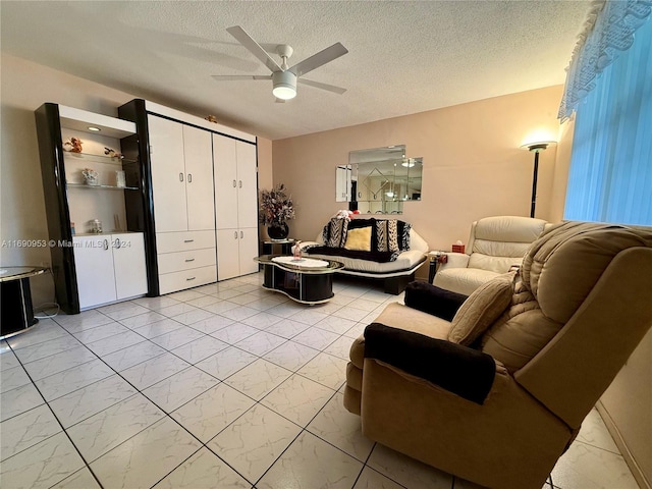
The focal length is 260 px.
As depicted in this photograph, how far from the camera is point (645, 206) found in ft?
4.10

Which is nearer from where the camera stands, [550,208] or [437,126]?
[550,208]

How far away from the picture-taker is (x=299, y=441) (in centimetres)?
125

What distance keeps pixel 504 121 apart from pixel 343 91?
7.56ft

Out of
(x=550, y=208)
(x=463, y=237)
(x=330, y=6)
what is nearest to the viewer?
(x=330, y=6)

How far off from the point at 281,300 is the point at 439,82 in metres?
3.13

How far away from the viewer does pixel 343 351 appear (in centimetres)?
204

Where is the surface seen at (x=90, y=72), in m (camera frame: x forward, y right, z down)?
(2.80, -2.57, -1.87)

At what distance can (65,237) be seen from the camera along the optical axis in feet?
8.46

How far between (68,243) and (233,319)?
5.96 ft

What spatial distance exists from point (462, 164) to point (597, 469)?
334cm

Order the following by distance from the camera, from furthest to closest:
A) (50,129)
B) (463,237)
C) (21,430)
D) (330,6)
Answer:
(463,237)
(50,129)
(330,6)
(21,430)

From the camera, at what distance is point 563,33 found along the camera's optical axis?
2.07m

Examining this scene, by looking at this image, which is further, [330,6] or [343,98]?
[343,98]

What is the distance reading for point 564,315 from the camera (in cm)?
80

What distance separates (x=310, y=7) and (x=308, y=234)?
12.1 ft

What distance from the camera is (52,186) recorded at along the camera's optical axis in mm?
2588

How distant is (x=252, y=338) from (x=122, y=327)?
50.3 inches

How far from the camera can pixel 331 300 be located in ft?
10.7

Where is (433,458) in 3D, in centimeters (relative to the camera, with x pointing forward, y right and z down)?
(103, 43, 85)

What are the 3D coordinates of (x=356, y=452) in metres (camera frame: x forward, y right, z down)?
(1.19, 0.14, 0.96)

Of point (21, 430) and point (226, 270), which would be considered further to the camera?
point (226, 270)

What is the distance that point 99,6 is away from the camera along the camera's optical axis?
1.85 metres
